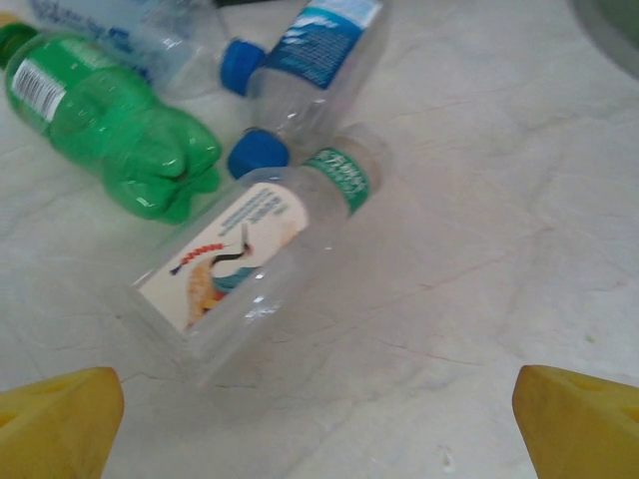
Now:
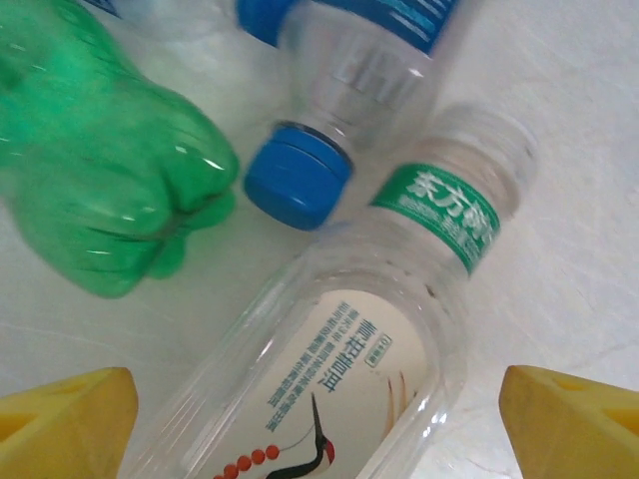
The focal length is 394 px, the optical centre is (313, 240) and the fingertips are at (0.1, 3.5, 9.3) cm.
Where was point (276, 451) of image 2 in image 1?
[221, 246]
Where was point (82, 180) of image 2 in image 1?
[138, 149]
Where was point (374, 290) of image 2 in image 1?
[283, 184]
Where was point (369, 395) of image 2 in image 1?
[273, 228]
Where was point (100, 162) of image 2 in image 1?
[146, 140]
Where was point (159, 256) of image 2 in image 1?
[176, 201]
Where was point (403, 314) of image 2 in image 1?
[297, 197]
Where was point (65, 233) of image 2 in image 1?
[128, 176]
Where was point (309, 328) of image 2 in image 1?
[245, 197]
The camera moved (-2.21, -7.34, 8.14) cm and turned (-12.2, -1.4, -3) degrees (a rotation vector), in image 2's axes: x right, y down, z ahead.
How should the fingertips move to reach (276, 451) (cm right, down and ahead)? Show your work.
Match in image 1: (221, 246)
Lens distortion: small
With the camera's turn undone = (221, 246) rotated by (12.2, 1.4, 3) degrees = (231, 157)
Disparity in y = 157 - 451 = -294 px
Pixels from centre = 157 - 240 = -83 px
Depth = (focal length * move down - pixels from centre * move ahead) / disparity = (394 * (-7.34) - (-83) * 8.14) / (-294) = (-2891.96 - (-675.62)) / (-294) = -2216.34 / (-294) = 7.5 cm
Right of the camera = (x - centre x) * depth / focal length = (276 - 313) * 7.5 / 394 = -0.7 cm
Down from the camera = (y - centre y) * depth / focal length = (451 - 240) * 7.5 / 394 = 4.0 cm
From the fingertips = (right, down, depth) - fingertips = (-0.7, 4.0, 7.5) - (0.1, 3.5, 9.3) = (-0.8, 0.5, -1.8) cm
Would closing now pinch that exact spot? yes
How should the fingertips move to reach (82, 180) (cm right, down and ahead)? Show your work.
Match in image 1: (138, 149)
Lens distortion: small
With the camera's turn undone = (138, 149) rotated by (12.2, 1.4, 3) degrees = (144, 46)
Disparity in y = 46 - 180 = -134 px
Pixels from centre = 46 - 240 = -194 px
Depth = (focal length * move down - pixels from centre * move ahead) / disparity = (394 * (-7.34) - (-194) * 8.14) / (-134) = (-2891.96 - (-1579.16)) / (-134) = -1312.8 / (-134) = 9.8 cm
Right of the camera = (x - centre x) * depth / focal length = (82 - 313) * 9.8 / 394 = -5.7 cm
Down from the camera = (y - centre y) * depth / focal length = (180 - 240) * 9.8 / 394 = -1.5 cm
From the fingertips = (right, down, depth) - fingertips = (-5.7, -1.5, 9.8) - (0.1, 3.5, 9.3) = (-5.8, -5.0, 0.5) cm
Would closing now pinch that exact spot? no
